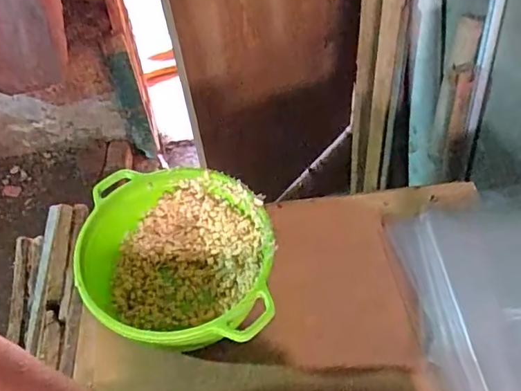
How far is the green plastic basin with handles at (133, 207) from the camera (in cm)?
56.2
